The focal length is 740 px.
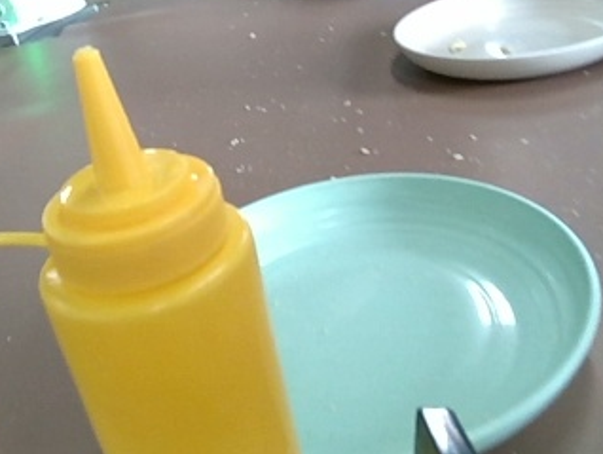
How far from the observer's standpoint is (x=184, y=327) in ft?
0.466

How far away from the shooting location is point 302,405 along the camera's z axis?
0.296 m

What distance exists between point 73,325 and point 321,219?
0.263 metres

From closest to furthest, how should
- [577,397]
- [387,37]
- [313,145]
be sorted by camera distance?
[577,397]
[313,145]
[387,37]

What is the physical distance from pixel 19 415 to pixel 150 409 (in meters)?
0.209

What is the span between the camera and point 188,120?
60.6cm

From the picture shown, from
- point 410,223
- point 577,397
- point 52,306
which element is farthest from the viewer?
point 410,223

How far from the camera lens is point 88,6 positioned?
1.111 meters

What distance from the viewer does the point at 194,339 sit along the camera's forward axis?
0.472ft

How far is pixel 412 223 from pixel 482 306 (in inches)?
2.80

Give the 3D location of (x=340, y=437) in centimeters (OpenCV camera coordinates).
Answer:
(1.4, 7.6, 27.6)

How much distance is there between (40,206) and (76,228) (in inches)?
15.81

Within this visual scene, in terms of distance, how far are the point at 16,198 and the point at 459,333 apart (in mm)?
359

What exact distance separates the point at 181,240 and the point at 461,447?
63 millimetres

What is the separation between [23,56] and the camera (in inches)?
36.00

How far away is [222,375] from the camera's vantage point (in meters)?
0.151

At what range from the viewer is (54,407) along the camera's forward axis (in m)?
0.330

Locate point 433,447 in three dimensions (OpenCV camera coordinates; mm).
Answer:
(24, 39, 138)

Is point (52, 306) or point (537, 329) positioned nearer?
point (52, 306)

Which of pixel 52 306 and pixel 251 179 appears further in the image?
pixel 251 179

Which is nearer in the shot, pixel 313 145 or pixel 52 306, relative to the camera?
pixel 52 306

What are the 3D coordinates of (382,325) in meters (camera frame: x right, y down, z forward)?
(0.035, 0.043, 0.330)

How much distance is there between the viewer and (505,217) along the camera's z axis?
35.6 cm
